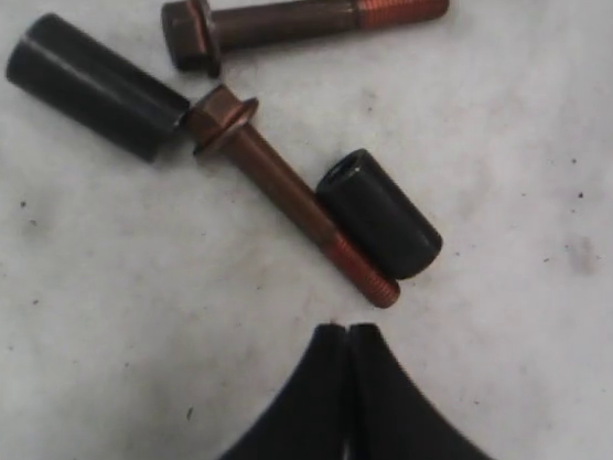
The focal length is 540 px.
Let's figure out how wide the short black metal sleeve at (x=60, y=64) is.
0.7 inches
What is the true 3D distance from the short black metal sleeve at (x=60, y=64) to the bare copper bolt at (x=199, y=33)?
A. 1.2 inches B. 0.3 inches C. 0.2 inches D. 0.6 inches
A.
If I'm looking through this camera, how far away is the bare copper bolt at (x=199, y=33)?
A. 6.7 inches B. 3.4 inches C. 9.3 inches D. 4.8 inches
D.
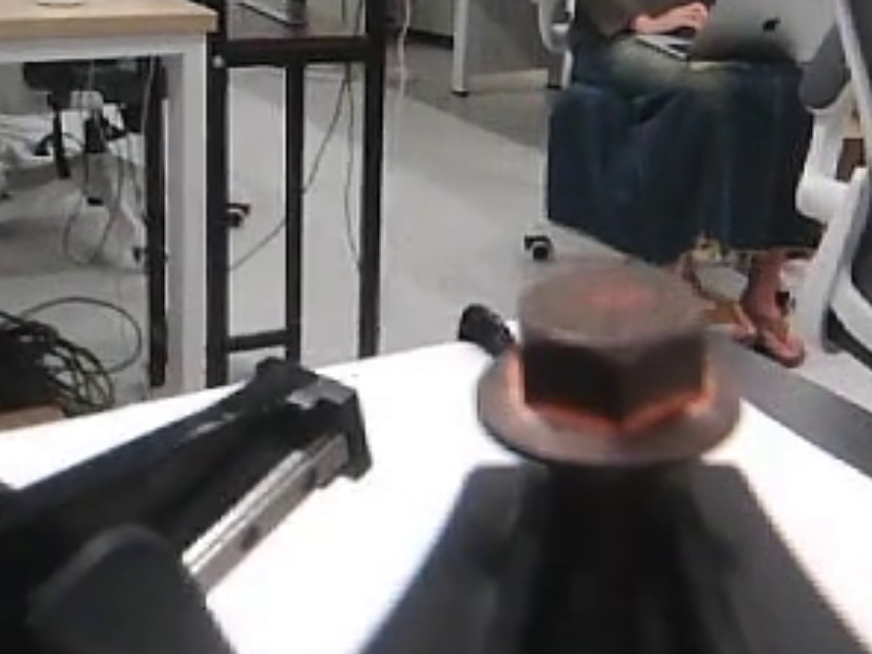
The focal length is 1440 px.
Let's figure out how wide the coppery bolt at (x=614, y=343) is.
0.6 inches
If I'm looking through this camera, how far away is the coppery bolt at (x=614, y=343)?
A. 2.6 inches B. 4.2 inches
B.
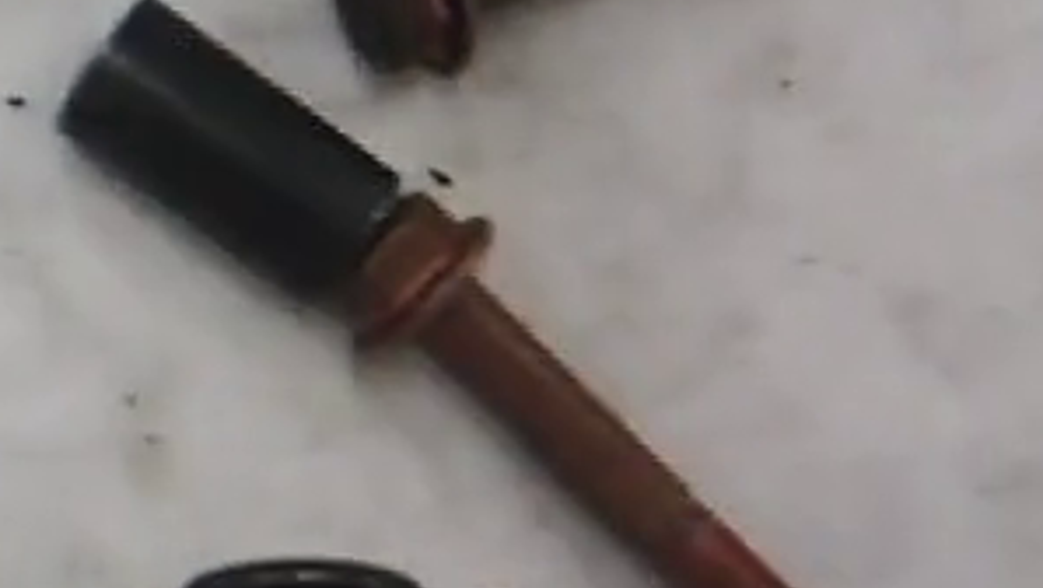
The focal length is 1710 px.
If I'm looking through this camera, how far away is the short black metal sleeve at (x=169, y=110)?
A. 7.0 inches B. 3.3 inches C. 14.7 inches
A.
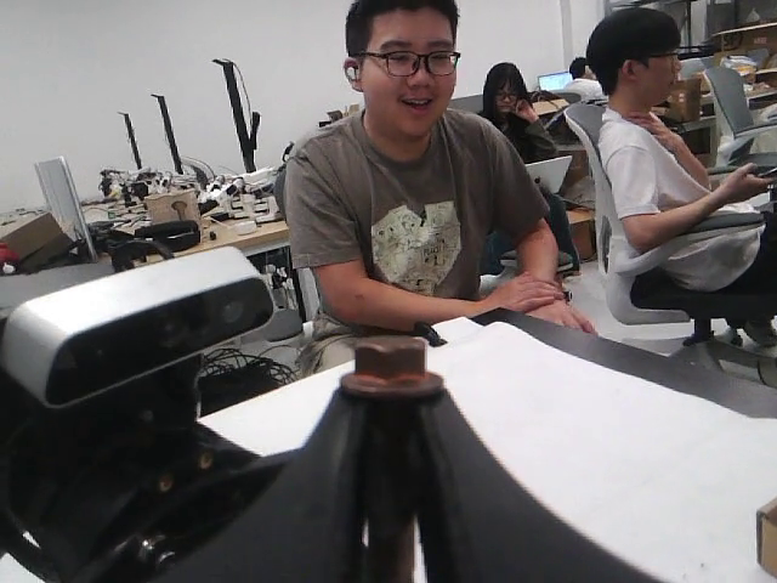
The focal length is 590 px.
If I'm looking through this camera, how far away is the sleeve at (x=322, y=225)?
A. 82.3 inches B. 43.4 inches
B.
